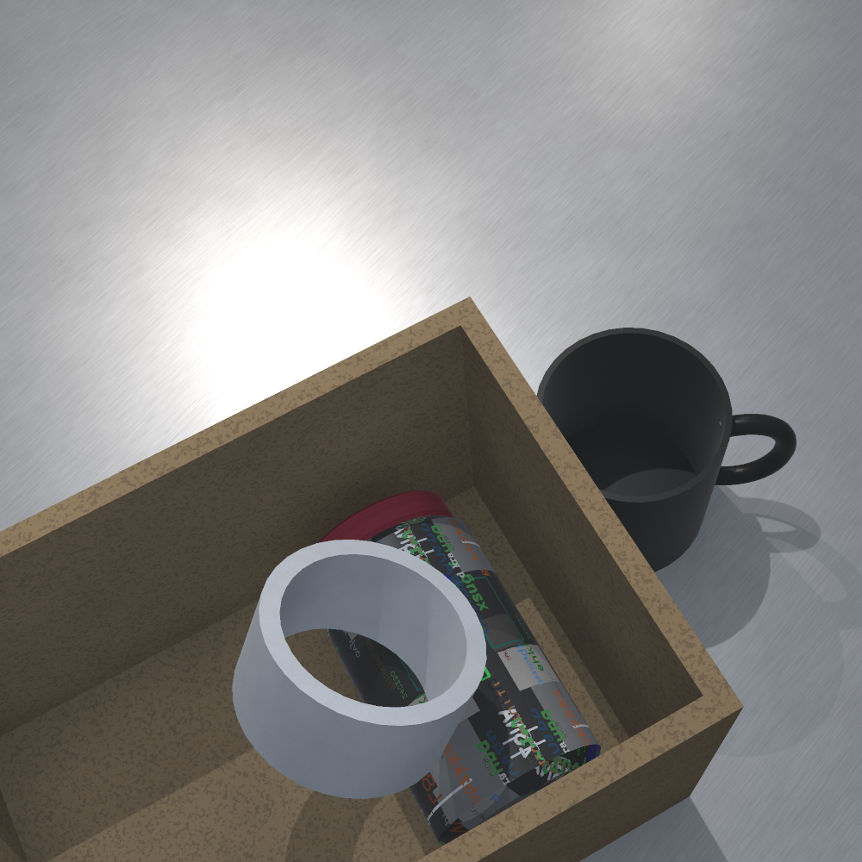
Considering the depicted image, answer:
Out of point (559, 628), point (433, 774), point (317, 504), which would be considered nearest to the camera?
point (433, 774)

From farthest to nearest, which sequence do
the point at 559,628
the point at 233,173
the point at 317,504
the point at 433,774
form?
the point at 233,173
the point at 559,628
the point at 317,504
the point at 433,774

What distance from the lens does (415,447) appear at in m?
0.619

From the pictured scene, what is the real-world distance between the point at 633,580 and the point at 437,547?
0.128 m

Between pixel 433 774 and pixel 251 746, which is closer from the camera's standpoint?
pixel 433 774

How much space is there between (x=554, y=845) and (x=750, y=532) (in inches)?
8.89

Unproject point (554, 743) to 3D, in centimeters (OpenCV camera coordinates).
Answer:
(5.2, 13.2, 55.3)

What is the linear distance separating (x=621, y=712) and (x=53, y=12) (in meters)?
0.588

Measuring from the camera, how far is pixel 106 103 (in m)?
0.830

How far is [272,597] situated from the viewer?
0.505 meters

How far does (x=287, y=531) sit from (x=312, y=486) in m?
0.037

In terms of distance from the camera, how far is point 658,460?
2.271 feet

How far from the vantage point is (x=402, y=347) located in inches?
21.29

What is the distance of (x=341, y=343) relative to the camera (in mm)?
741

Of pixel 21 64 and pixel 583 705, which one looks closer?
pixel 583 705

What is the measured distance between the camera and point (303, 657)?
25.91 inches

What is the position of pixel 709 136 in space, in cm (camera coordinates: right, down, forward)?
(16.8, -17.8, 78.8)

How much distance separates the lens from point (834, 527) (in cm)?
67.4

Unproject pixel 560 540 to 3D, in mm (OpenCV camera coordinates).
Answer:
(56, 47, 564)

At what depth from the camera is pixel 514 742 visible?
0.550 metres

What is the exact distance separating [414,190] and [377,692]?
330 mm

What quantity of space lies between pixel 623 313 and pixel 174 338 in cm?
25.6
